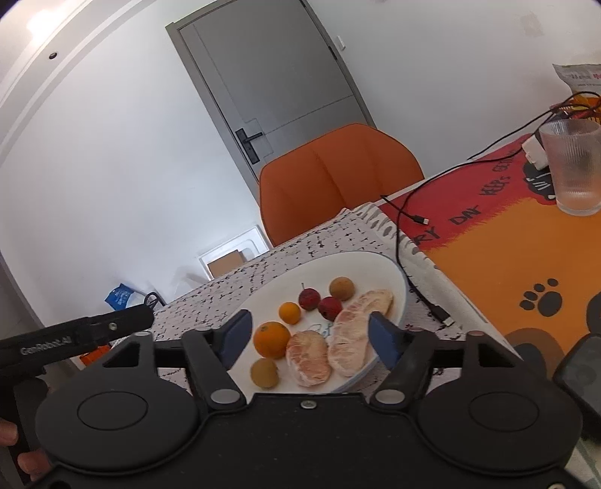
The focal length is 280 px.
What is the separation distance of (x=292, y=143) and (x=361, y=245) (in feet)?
4.509

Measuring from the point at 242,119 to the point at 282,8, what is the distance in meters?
0.825

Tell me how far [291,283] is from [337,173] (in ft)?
1.800

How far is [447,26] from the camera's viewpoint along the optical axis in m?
0.548

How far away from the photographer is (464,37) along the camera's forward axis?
52.1cm

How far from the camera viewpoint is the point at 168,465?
33 mm

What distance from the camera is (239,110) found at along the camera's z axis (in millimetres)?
1506

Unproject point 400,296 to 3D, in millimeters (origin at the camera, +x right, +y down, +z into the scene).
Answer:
(74, 39, 217)

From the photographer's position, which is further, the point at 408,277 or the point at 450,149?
the point at 450,149

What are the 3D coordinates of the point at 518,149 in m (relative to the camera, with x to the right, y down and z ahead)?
(0.430, -0.204, 0.431)

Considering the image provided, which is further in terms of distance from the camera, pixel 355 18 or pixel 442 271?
pixel 355 18

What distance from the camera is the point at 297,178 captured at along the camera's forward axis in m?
0.781

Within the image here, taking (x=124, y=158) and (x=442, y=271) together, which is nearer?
(x=442, y=271)

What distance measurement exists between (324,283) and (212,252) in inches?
63.45

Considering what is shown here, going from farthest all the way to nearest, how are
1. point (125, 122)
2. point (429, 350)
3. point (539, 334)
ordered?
point (125, 122), point (539, 334), point (429, 350)

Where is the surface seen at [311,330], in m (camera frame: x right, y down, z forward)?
(0.002, 0.077, 0.259)

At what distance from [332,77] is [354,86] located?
0.482 ft

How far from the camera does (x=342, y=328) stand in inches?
9.06

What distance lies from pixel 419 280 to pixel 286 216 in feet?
1.708

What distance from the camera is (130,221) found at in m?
1.671

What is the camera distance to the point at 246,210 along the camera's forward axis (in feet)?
5.698

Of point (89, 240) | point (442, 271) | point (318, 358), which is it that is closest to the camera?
point (318, 358)

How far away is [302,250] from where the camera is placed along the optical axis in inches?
18.55
